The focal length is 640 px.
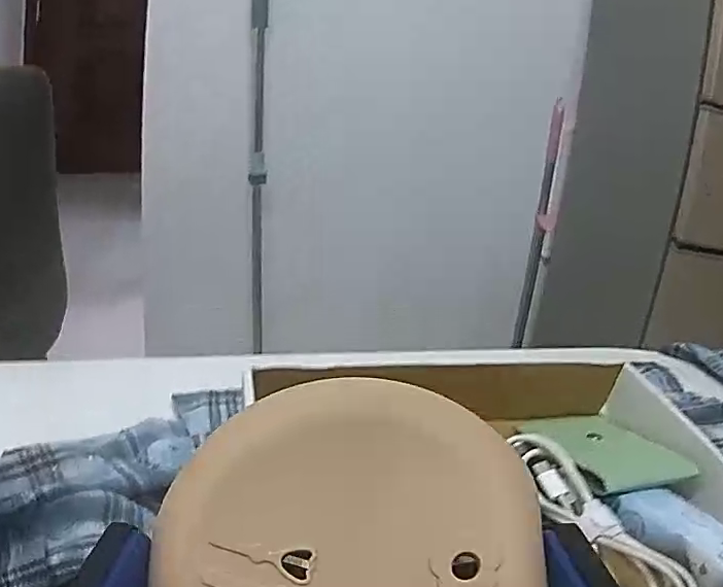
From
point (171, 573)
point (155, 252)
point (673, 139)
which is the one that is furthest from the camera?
point (155, 252)

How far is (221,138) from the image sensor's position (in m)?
1.293

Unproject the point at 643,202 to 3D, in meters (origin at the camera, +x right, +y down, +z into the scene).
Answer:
(0.530, -0.182, 1.108)

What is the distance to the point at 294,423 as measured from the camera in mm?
112

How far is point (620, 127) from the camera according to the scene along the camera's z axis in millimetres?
1184

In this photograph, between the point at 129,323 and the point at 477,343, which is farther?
the point at 129,323

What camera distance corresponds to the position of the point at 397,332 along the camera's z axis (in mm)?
1534

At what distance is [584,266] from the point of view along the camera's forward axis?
4.356ft

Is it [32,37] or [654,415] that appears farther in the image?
[32,37]

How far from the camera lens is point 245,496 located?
0.341 feet

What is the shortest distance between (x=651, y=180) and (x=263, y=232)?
81.6 cm

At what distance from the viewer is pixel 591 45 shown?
1294 mm

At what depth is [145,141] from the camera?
126.6cm

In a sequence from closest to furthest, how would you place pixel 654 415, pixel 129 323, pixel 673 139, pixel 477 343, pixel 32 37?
pixel 654 415 → pixel 673 139 → pixel 477 343 → pixel 129 323 → pixel 32 37

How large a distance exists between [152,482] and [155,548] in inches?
7.17

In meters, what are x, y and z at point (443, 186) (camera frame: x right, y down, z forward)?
(0.184, -0.242, 1.413)

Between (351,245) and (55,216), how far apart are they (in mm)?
669

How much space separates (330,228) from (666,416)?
1121 mm

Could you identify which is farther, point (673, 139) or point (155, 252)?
point (155, 252)

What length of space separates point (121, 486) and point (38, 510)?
1.74 inches

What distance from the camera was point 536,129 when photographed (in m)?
1.389

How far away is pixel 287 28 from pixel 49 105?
554mm

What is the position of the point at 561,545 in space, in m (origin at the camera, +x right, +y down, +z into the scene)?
(0.035, 0.042, 0.099)
